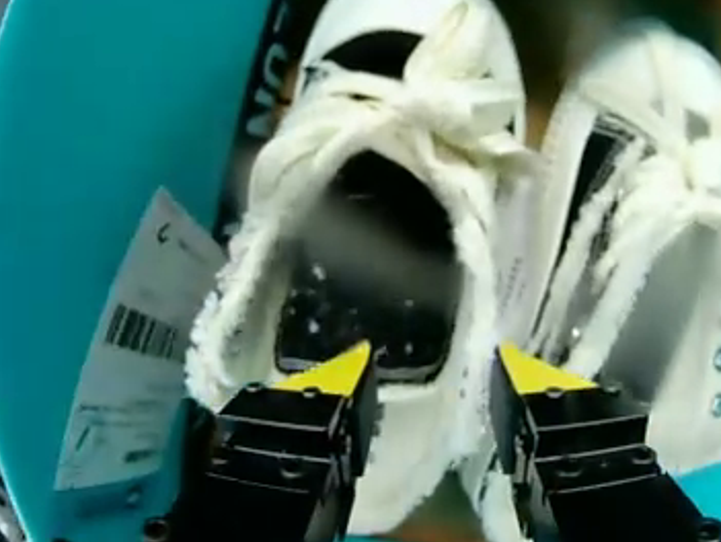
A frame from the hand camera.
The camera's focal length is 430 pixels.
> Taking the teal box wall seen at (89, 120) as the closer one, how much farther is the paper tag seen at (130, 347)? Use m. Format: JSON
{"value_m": 0.046}
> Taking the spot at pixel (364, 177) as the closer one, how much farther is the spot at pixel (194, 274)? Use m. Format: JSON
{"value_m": 0.033}
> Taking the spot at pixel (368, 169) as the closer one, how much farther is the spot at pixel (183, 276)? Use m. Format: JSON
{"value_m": 0.027}
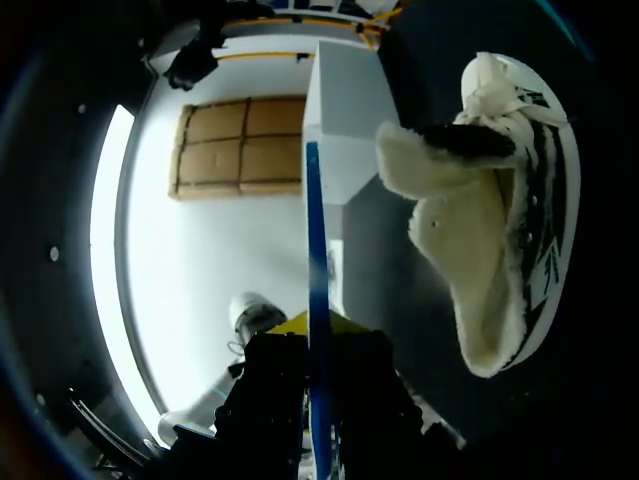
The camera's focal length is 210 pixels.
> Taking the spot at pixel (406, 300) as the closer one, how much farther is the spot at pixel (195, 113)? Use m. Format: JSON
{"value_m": 0.982}
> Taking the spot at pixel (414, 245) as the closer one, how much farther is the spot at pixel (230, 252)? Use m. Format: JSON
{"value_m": 1.125}
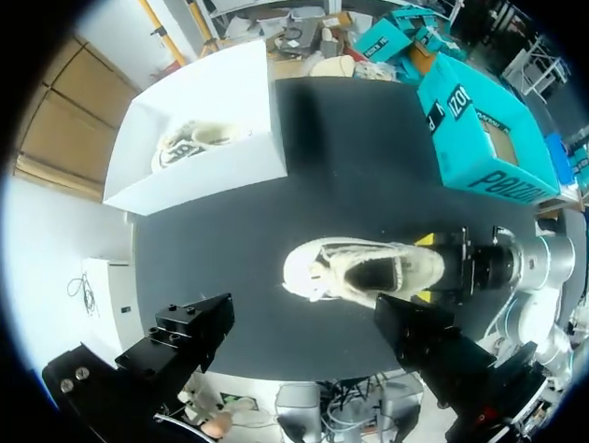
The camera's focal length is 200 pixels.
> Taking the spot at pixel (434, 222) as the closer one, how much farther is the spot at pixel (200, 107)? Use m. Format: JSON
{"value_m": 0.113}
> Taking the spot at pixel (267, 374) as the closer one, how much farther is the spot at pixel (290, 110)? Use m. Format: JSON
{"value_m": 0.091}
